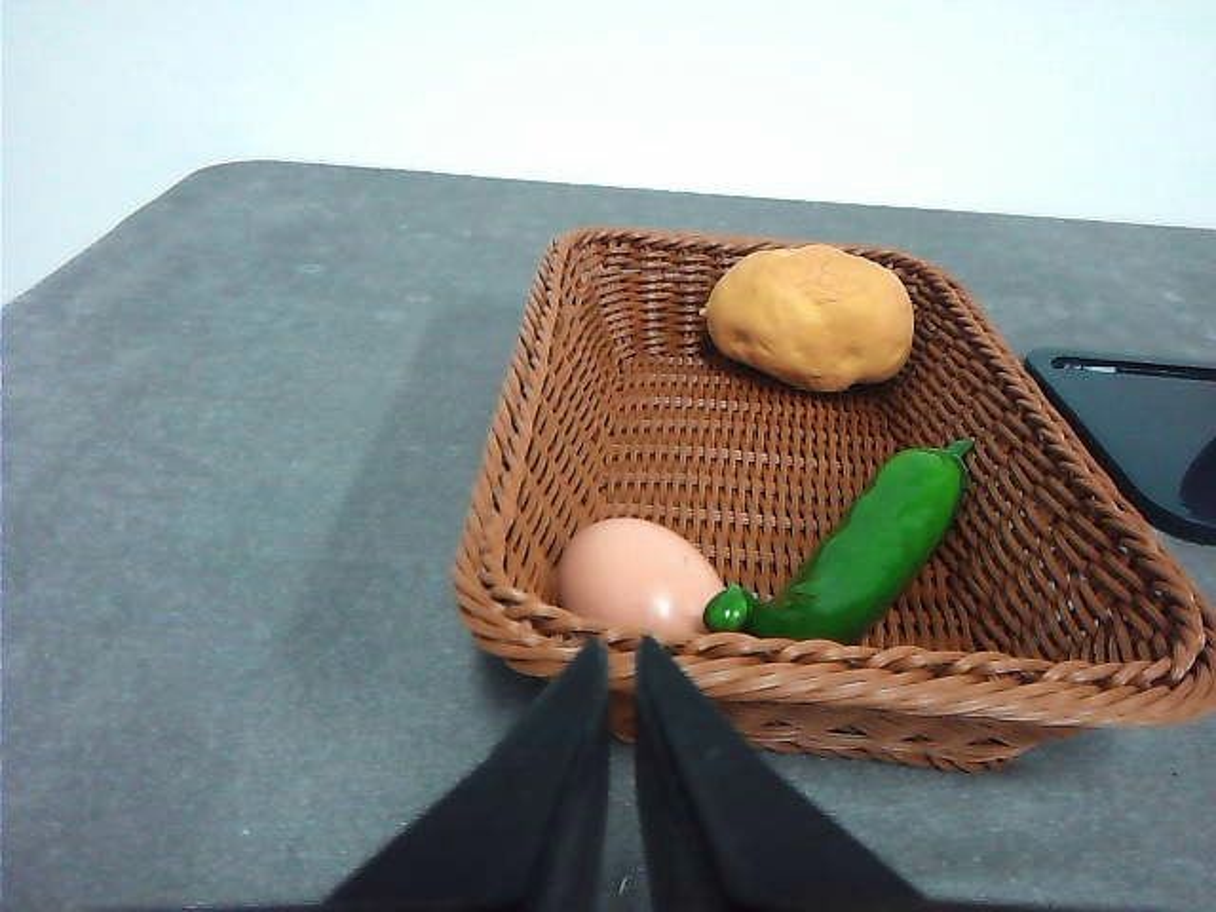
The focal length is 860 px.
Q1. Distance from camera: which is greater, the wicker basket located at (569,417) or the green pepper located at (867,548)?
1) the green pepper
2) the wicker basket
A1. 2

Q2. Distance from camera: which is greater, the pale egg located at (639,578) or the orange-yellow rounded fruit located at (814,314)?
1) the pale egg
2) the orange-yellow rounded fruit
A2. 2

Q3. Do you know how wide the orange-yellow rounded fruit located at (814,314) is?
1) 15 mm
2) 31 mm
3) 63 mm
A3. 3

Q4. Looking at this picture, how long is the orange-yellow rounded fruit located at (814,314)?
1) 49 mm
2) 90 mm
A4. 2

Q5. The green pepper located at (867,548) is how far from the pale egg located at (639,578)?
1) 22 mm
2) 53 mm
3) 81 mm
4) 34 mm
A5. 3

